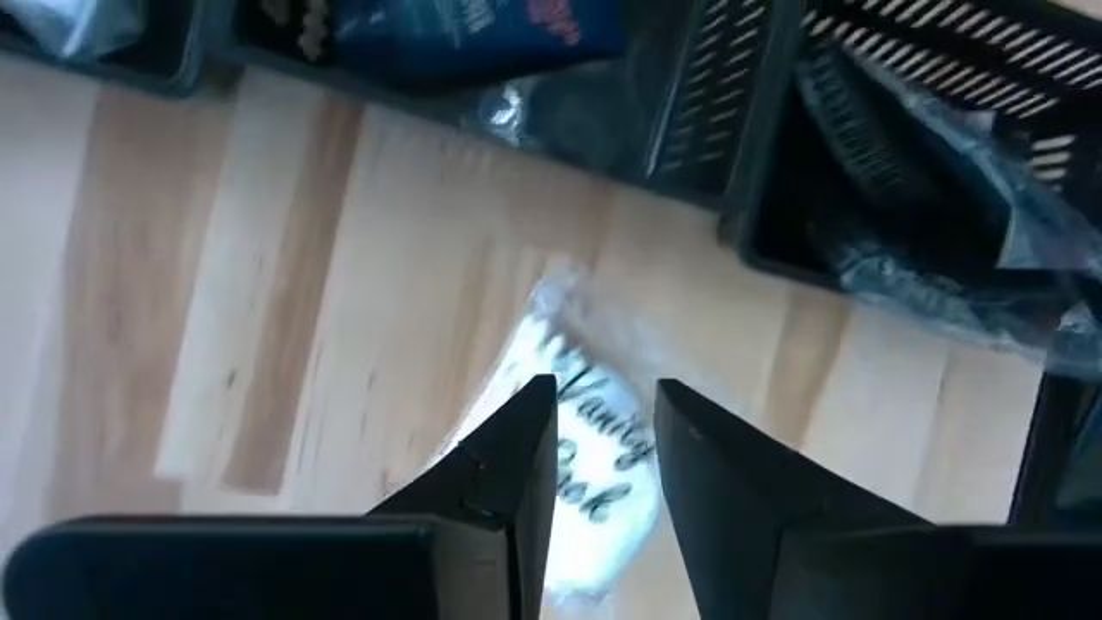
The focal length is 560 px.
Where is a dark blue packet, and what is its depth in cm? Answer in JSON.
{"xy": [422, 43], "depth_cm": 18.4}
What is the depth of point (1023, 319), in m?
0.18
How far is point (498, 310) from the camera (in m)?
0.22
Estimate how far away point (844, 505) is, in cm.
6.0
